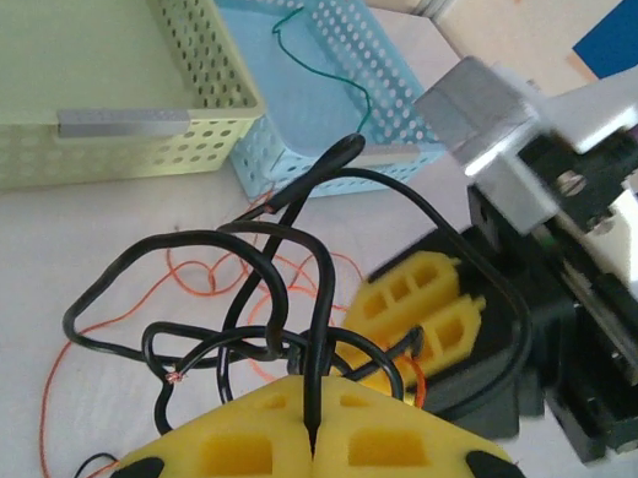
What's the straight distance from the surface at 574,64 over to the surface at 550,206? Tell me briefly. Around 70 cm.
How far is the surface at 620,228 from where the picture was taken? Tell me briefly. That's 14 cm.
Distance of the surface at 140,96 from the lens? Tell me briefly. That's 41 cm.
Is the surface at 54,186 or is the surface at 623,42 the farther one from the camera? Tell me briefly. The surface at 623,42, by depth.
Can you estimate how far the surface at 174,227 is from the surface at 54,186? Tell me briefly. They're about 9 cm apart.
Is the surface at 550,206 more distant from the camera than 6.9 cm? Yes.
